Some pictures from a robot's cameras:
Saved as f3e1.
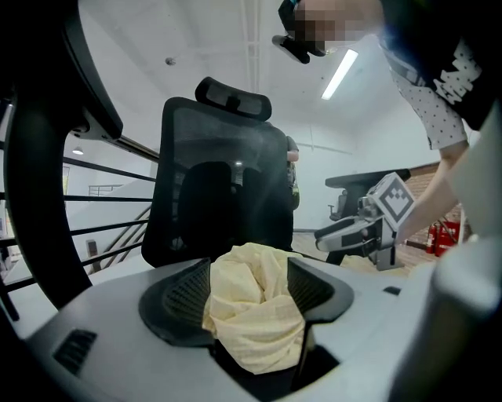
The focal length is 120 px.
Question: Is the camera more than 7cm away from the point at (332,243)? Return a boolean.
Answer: true

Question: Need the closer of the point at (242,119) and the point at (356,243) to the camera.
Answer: the point at (356,243)

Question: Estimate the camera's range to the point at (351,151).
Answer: approximately 256.3cm

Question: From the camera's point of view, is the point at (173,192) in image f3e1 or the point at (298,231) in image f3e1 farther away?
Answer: the point at (298,231) in image f3e1

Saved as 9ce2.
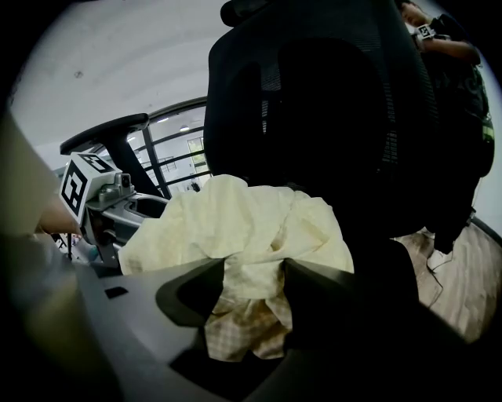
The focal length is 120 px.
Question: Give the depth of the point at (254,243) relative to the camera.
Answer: approximately 9.5cm

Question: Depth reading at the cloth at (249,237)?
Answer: approximately 9.7cm

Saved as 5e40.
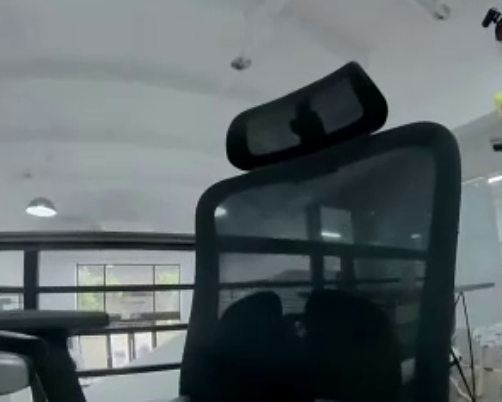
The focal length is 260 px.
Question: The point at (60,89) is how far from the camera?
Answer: approximately 327.4cm

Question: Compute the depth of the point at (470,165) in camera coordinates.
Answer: approximately 285.4cm

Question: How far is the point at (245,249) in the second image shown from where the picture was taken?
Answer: approximately 9.3cm

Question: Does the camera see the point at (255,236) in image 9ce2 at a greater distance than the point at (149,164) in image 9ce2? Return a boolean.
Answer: false

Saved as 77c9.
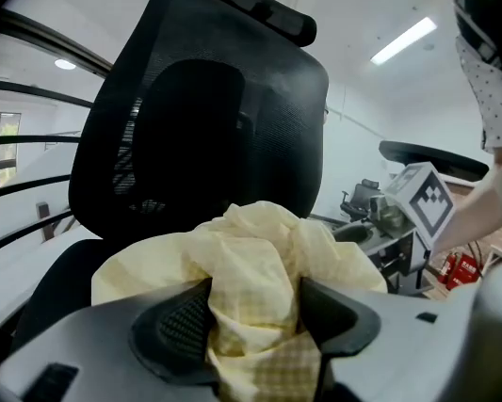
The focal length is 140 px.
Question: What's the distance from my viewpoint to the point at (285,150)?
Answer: approximately 28.0cm

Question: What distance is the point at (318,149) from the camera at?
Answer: approximately 32.9cm

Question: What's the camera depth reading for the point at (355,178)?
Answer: approximately 257.4cm

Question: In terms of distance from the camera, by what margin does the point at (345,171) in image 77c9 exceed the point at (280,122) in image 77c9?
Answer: approximately 229.2cm

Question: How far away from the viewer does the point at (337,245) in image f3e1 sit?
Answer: approximately 16.2cm

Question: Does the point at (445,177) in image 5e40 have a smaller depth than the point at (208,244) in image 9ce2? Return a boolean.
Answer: false

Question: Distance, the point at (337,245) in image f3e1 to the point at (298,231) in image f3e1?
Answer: approximately 282.4cm

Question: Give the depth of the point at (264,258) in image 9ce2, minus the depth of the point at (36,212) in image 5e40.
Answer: -345.5cm

